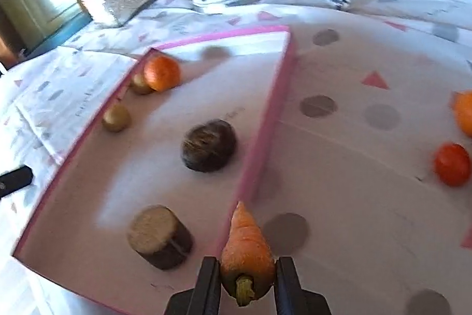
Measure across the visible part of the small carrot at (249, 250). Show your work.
Real size ≈ 1.9 cm
Endpoints: (219, 266), (267, 242)
Apparent size = sqrt((267 - 219)^2 + (266 - 242)^2) = 54 px
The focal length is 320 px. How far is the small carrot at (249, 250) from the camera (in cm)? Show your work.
Depth = focal length * real size / apparent size = 320 * 1.9 / 54 = 11.3 cm
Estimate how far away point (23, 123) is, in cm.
43.5
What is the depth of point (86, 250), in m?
0.227
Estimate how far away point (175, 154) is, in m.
0.264
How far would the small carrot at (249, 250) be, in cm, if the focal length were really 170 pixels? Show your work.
Depth = focal length * real size / apparent size = 170 * 1.9 / 54 = 6.0 cm
